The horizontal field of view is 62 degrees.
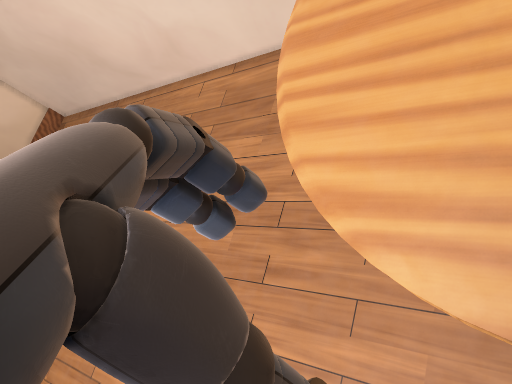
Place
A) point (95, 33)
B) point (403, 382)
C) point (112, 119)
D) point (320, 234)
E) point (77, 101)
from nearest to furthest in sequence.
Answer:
point (112, 119), point (403, 382), point (320, 234), point (95, 33), point (77, 101)

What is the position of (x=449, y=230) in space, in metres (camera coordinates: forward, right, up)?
(0.365, 0.167, -0.033)

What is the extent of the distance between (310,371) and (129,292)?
3.533ft

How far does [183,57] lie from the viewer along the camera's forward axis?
1988mm

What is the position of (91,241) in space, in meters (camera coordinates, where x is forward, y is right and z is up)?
(0.068, -0.026, -0.008)

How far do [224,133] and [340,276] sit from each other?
2.776 feet

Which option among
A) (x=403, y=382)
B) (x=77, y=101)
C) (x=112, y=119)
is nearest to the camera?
(x=112, y=119)

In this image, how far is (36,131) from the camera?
9.703 ft

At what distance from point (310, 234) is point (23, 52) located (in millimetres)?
2070

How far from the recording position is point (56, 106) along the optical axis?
2959mm

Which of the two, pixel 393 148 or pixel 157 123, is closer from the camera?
pixel 157 123

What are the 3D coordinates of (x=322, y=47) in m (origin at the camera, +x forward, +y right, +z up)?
(0.584, 0.092, 0.200)

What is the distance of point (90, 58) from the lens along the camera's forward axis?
223.3cm

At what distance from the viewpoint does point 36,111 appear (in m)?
2.969

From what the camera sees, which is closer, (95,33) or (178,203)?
(178,203)

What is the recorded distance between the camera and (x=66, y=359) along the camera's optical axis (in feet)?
5.662

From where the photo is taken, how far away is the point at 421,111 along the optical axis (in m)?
0.436

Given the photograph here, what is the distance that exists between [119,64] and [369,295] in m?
1.788

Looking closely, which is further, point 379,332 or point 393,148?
point 379,332

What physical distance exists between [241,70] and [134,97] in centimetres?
87.9

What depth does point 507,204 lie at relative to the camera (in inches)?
13.58

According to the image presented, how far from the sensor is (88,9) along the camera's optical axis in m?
1.855

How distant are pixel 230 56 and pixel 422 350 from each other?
143.5 cm
